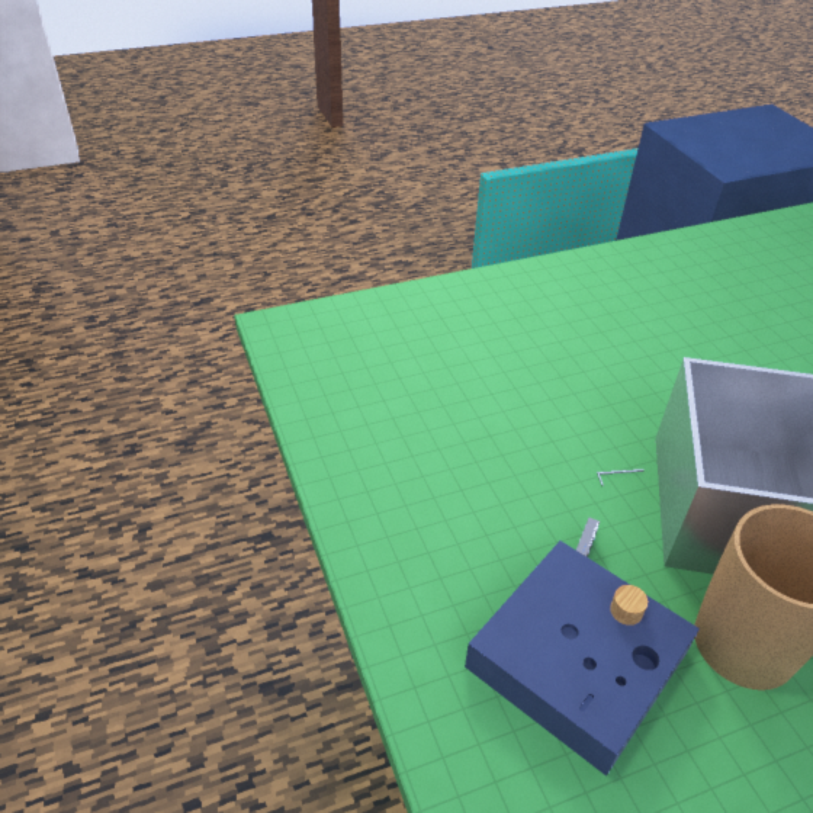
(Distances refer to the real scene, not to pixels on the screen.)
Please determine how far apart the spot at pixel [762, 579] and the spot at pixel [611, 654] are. 19.8 cm
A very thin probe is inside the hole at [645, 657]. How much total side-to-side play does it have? 2.6 cm
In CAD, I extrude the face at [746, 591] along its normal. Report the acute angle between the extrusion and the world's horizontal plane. 0°
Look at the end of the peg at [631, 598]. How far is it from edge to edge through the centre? 3.3 cm
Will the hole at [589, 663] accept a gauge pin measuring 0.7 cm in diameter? yes
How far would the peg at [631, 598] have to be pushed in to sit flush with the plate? 2.2 cm
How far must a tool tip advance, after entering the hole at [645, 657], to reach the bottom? 1.8 cm
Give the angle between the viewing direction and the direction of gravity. 47°
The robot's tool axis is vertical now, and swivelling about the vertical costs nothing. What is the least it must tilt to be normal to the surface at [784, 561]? 88°
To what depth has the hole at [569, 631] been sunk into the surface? 0.7 cm
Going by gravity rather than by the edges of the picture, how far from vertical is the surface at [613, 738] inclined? 90°
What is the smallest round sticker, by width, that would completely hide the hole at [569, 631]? 1.7 cm
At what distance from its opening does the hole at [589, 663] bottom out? 1.1 cm
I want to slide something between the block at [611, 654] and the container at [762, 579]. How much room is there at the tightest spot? 1.0 cm
